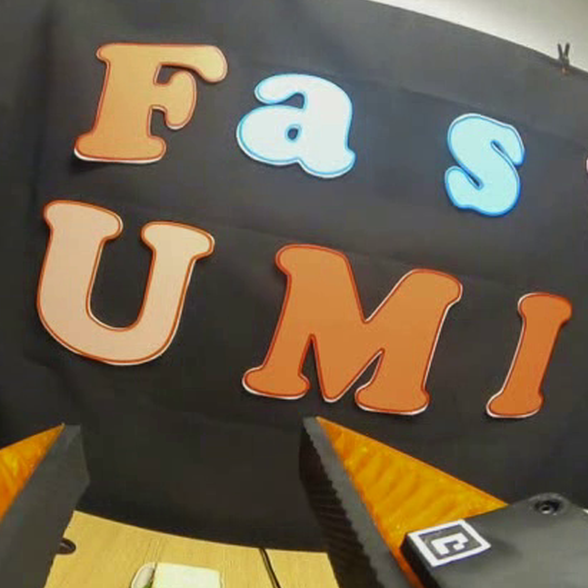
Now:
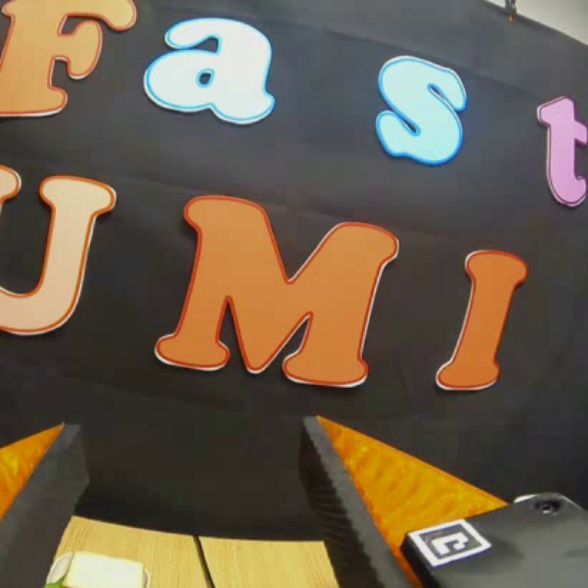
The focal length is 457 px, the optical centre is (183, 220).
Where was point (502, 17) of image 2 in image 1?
[557, 70]
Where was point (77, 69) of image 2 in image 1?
[174, 119]
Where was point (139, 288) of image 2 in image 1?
[232, 325]
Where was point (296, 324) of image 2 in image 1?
[370, 359]
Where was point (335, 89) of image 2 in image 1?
[408, 144]
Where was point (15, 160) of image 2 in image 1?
[116, 204]
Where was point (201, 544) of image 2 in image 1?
[266, 554]
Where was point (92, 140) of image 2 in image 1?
[189, 188]
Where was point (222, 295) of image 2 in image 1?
[306, 333]
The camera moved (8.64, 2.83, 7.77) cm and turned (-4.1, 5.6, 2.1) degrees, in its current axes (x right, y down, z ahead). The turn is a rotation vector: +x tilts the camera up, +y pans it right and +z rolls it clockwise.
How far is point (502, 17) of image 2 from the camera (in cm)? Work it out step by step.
In image 1: (557, 70)
Lens distortion: too large to triangulate
Estimated depth ≈ 85.3 cm
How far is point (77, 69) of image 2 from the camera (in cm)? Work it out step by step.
In image 1: (174, 119)
Lens distortion: too large to triangulate
Estimated depth ≈ 81.1 cm
